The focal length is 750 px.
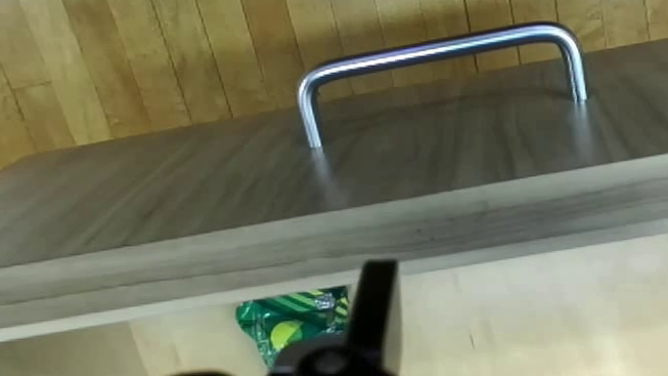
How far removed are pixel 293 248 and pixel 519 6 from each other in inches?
33.02

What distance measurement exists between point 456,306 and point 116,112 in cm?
85.8

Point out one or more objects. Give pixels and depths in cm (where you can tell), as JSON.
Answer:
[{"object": "handle", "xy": [439, 50]}, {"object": "pulled-out drawer", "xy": [455, 222], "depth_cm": 21.0}]

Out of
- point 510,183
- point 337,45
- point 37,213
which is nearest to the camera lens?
point 510,183

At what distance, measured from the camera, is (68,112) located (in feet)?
3.667

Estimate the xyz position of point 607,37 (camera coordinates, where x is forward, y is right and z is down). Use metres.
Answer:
(0.965, 0.364, -0.202)

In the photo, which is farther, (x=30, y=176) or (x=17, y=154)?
(x=17, y=154)

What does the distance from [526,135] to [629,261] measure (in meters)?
0.118

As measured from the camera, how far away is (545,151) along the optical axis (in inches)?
8.73

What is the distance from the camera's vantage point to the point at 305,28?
102.9cm

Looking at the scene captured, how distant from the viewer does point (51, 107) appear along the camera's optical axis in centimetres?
111.9

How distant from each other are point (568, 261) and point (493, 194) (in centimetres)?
13.8

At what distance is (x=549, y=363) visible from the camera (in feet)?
1.127

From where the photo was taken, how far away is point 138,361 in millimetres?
373

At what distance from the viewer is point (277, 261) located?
22.2cm

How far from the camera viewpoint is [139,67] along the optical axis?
3.543ft

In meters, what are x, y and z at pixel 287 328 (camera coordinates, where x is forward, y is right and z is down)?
(0.325, -0.019, 0.060)

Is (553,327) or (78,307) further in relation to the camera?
(553,327)
